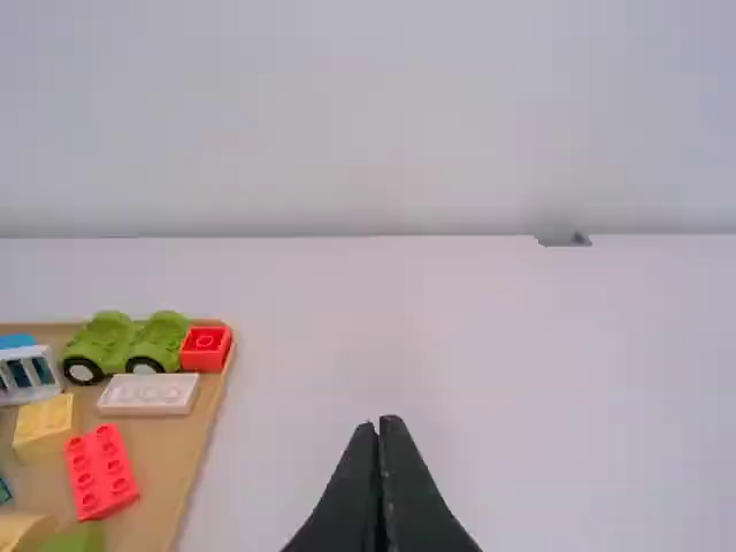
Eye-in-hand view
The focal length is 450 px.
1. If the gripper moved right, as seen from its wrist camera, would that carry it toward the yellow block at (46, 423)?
No.
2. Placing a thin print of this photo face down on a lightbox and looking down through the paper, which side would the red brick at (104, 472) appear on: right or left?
Right.
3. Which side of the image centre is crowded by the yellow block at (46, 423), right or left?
Left.
